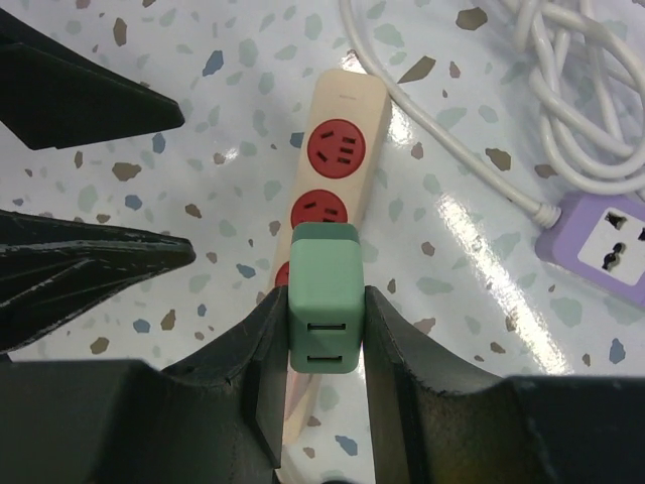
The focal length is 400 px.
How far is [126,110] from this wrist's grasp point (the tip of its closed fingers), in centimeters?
13.1

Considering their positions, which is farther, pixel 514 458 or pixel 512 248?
pixel 512 248

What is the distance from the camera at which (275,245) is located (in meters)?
0.29

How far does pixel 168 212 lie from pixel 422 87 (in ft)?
0.68

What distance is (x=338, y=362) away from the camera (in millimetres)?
141

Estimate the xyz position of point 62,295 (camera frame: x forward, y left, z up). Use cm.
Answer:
(14.5, 9.9, -1.8)

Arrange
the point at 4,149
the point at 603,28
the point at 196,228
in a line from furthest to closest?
the point at 4,149 → the point at 196,228 → the point at 603,28

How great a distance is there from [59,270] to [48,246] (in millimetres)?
14

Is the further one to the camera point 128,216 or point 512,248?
point 128,216

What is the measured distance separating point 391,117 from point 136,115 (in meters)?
0.16

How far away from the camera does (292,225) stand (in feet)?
0.83

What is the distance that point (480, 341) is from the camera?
265 mm

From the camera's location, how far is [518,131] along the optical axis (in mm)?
250

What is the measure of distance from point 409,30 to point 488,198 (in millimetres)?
122

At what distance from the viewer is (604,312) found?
247mm

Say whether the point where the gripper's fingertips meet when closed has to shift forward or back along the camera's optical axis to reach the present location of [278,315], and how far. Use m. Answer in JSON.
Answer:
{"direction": "back", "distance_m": 0.034}

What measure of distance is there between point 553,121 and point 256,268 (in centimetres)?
21.1

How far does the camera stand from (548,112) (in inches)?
8.31

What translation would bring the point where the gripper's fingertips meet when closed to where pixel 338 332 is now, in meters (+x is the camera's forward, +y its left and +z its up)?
(-0.017, -0.004, -0.010)

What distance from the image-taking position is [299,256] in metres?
0.14

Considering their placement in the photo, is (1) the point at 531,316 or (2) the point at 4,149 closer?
(1) the point at 531,316

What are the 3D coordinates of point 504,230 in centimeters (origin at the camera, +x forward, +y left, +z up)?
(25.6, -11.3, 1.1)

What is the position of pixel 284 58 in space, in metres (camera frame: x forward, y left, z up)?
(0.279, 0.032, 0.134)

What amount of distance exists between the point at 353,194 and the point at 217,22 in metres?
0.17

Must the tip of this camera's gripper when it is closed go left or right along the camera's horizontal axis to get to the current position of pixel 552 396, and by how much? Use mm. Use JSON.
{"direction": "right", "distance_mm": 20}

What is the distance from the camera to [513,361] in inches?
10.26

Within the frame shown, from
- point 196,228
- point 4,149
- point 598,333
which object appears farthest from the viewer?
point 4,149
